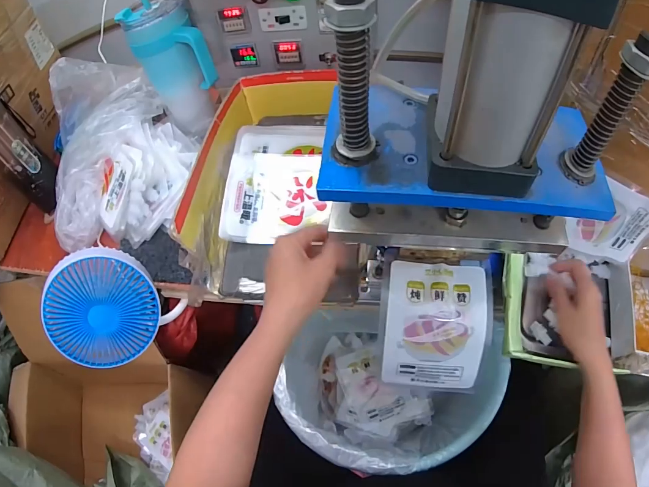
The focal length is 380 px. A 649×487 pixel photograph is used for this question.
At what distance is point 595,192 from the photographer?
238 millimetres

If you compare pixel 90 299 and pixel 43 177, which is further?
pixel 43 177

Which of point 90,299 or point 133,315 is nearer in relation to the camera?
point 90,299

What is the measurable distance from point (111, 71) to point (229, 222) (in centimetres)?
50.2

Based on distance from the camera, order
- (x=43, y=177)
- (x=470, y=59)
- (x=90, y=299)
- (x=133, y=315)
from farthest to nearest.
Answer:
(x=43, y=177) → (x=133, y=315) → (x=90, y=299) → (x=470, y=59)

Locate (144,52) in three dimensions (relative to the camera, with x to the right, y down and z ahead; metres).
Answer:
(-0.299, -0.308, 0.499)

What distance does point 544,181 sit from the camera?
0.821 feet

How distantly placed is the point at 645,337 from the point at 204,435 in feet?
1.832

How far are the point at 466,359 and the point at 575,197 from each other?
0.230 meters

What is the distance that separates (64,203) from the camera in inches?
20.96

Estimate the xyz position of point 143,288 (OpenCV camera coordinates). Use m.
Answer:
(-0.238, 0.056, 0.449)

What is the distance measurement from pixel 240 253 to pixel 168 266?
128 millimetres

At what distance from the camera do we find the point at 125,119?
555mm

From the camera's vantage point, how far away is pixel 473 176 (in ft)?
0.758

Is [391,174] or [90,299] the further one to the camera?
[90,299]

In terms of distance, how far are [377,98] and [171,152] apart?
41.6 cm

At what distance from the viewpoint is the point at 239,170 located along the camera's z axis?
0.512 metres

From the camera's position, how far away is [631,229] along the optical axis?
13.53 inches

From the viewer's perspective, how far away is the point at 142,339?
466 mm

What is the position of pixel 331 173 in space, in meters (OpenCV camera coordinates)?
(0.004, -0.050, 0.268)

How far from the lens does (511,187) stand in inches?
9.28

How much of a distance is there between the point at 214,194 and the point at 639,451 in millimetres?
830

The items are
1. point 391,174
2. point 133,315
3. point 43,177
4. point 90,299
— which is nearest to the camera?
point 391,174
